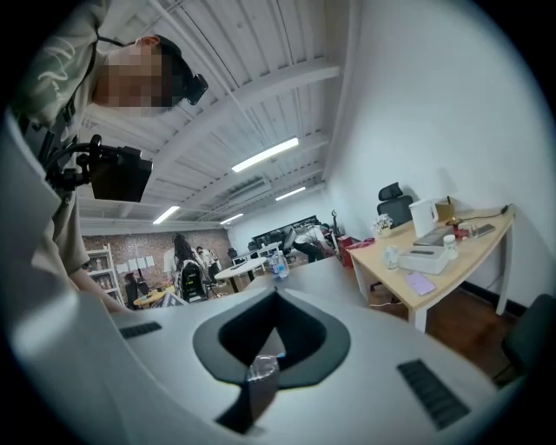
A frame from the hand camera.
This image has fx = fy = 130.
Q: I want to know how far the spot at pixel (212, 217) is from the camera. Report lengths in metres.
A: 4.66 m.
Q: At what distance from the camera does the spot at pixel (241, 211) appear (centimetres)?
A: 499 cm.
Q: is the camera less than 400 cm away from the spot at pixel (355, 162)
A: Yes.
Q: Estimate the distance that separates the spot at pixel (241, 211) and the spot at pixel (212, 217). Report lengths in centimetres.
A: 115 cm.
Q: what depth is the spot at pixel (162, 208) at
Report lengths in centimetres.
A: 327 cm.
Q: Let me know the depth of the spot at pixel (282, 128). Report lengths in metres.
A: 2.33 m.
